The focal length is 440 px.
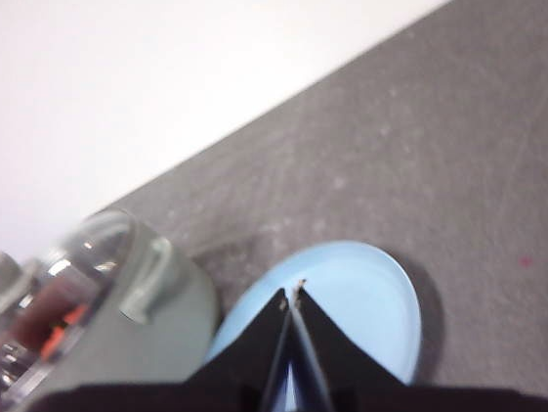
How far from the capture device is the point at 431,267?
1.121ft

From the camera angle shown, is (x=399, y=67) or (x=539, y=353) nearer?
(x=539, y=353)

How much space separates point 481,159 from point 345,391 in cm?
37.3

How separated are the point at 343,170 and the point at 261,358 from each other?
0.45m

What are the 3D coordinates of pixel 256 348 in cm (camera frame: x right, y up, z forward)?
(-0.4, -3.0, 9.1)

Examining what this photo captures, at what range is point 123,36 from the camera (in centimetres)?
78.4

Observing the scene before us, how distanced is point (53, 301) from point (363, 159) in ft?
1.24

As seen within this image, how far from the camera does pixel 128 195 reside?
1.02m

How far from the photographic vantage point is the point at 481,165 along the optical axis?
385 millimetres

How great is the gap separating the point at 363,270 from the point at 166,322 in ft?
0.56

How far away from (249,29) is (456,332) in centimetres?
61.3

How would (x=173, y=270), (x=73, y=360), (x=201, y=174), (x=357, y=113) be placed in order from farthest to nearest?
(x=201, y=174)
(x=357, y=113)
(x=173, y=270)
(x=73, y=360)

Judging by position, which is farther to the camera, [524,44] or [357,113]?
[357,113]

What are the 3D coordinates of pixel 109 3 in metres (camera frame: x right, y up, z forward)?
(-0.271, 0.335, 0.750)

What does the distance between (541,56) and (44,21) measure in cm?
76.9

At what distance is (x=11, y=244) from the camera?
3.832 ft

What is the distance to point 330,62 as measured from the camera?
764 millimetres

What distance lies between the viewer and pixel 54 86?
2.838 feet

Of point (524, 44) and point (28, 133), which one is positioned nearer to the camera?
point (524, 44)

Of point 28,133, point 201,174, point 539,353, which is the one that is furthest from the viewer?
point 28,133

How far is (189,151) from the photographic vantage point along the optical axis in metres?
0.93

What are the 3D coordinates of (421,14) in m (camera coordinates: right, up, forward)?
(0.232, 0.302, 0.694)

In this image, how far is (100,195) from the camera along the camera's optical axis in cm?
103.9
